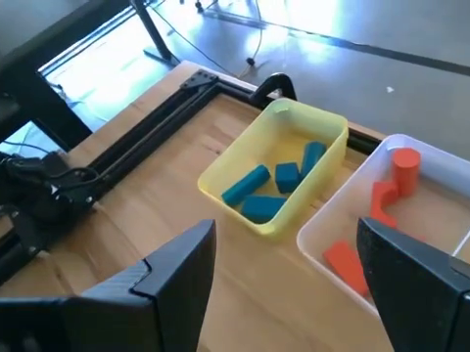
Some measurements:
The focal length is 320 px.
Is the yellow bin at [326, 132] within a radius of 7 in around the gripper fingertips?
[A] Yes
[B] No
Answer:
[B]
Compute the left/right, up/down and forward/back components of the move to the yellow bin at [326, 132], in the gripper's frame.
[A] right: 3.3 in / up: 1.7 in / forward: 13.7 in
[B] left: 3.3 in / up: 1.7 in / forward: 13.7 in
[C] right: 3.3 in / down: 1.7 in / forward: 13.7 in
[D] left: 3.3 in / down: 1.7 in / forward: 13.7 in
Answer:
[C]
